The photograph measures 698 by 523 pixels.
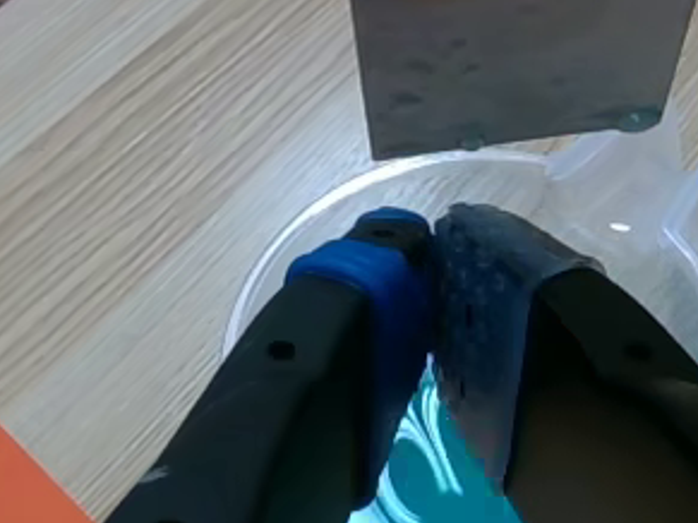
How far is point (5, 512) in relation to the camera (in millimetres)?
266

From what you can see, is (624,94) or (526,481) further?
(624,94)

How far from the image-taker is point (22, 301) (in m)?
0.304

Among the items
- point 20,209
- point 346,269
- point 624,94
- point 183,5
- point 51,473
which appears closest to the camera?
point 346,269

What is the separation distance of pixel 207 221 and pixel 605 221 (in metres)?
0.152

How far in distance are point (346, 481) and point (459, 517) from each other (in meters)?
0.129

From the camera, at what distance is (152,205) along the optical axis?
318 millimetres

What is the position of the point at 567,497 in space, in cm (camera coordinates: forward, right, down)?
(9.6, 2.2, 2.4)

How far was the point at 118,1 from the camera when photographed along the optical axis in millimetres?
378

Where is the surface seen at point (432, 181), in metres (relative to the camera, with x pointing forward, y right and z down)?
(0.206, 0.018, -0.018)

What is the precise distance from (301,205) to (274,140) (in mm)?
31

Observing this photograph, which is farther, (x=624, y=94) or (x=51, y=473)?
(x=51, y=473)

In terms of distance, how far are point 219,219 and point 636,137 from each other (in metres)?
0.151

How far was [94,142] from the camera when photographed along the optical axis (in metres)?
0.337

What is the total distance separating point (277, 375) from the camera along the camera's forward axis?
86 millimetres

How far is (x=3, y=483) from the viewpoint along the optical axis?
27.1 centimetres

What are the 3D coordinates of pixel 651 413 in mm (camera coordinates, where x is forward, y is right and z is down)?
(80, 25, 13)

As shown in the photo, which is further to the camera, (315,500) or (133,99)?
(133,99)

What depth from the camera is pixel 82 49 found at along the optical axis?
36.6 centimetres

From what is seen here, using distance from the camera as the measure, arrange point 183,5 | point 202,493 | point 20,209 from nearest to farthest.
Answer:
1. point 202,493
2. point 20,209
3. point 183,5

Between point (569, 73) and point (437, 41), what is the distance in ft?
0.067

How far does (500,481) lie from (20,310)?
0.743 feet

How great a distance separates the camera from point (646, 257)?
0.623ft
